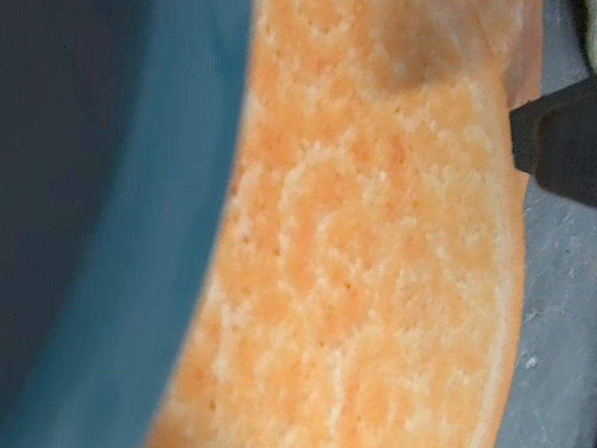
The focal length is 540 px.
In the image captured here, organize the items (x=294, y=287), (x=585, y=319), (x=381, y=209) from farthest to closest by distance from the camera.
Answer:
1. (x=585, y=319)
2. (x=381, y=209)
3. (x=294, y=287)

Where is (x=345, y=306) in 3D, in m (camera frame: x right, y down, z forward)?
(0.009, 0.017, 0.124)

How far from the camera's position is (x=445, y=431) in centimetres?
16.5

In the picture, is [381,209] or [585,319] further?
[585,319]

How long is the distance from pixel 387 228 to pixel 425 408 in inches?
1.94

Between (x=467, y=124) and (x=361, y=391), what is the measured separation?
0.077m

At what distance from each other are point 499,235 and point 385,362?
0.220ft

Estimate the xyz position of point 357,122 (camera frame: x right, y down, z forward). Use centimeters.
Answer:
(1.1, -1.9, 13.0)

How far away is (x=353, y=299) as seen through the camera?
0.126 m

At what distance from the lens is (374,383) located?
0.134 m

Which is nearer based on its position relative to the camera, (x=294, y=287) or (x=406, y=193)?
(x=294, y=287)

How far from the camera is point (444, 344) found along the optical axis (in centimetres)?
16.2

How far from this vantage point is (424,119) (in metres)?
0.153

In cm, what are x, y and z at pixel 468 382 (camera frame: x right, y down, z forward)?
(4.7, 4.5, 17.5)

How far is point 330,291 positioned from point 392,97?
0.152 feet

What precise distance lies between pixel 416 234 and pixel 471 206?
0.098 feet

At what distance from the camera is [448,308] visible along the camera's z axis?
0.163 m

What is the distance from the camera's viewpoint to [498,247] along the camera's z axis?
0.186 metres

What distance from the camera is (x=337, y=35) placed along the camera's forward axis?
125mm

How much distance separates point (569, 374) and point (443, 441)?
15.2 cm

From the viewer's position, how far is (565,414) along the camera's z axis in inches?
11.30

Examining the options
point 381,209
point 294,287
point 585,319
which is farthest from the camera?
point 585,319
